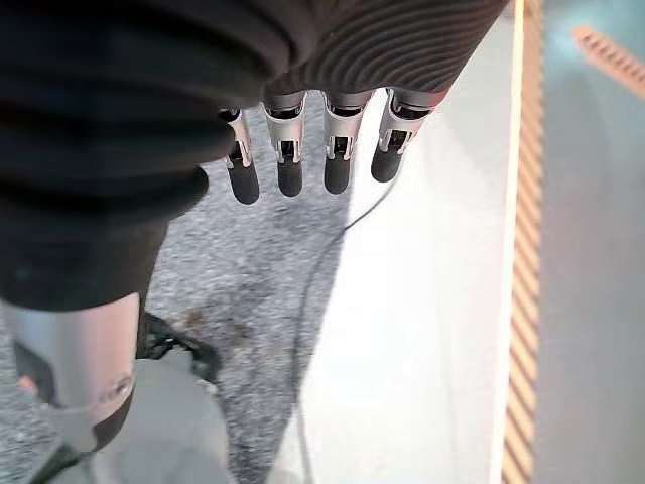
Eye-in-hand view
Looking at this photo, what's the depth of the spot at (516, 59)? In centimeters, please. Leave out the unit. 96.8
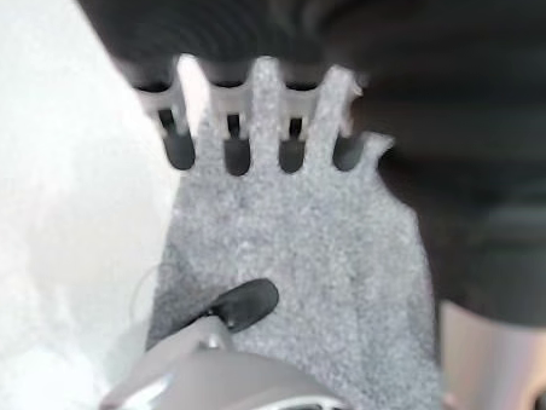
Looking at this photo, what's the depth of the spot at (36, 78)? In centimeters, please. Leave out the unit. 73.5
